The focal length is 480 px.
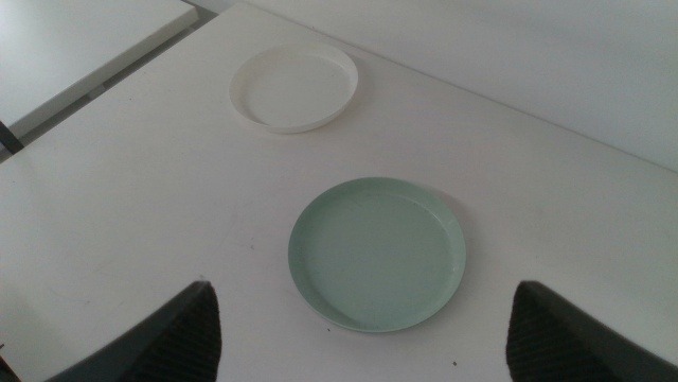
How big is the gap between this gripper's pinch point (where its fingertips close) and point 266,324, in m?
0.388

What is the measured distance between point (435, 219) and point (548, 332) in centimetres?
44.7

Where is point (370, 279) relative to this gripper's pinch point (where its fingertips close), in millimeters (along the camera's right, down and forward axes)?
(26, 62, 384)

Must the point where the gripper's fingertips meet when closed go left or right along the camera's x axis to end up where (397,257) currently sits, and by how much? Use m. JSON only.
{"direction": "right", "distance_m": 0.056}

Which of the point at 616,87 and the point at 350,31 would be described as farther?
the point at 350,31

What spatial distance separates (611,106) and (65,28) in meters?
0.865

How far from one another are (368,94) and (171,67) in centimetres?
31.7

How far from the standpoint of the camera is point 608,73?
52.4 centimetres

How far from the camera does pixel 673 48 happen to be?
462 mm

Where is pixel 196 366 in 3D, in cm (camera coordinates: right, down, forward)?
(-3.0, 3.7, 10.2)

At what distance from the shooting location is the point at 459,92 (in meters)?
0.659

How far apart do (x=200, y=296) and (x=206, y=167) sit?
53.5 centimetres

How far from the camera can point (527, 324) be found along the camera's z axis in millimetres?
108

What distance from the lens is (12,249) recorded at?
0.564 m

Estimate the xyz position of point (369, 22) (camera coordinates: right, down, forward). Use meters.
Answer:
(0.044, -0.247, 0.710)

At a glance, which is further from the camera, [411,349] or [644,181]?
[644,181]

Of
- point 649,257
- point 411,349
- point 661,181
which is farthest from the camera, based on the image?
point 661,181

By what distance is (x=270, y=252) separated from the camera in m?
0.534

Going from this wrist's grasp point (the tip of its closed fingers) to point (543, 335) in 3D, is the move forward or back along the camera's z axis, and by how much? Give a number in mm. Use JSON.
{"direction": "back", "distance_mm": 18}

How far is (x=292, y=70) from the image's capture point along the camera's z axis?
71.7cm

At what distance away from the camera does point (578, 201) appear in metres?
0.543

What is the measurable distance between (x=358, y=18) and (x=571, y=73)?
315 mm

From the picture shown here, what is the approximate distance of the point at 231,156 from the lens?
0.626 metres

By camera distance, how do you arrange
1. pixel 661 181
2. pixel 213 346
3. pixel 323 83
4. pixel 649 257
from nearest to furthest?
pixel 213 346
pixel 649 257
pixel 661 181
pixel 323 83

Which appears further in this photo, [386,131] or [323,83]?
[323,83]

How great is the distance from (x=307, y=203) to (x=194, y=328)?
0.471m

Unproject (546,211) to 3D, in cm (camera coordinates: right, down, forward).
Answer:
(23.2, 2.4, 54.0)
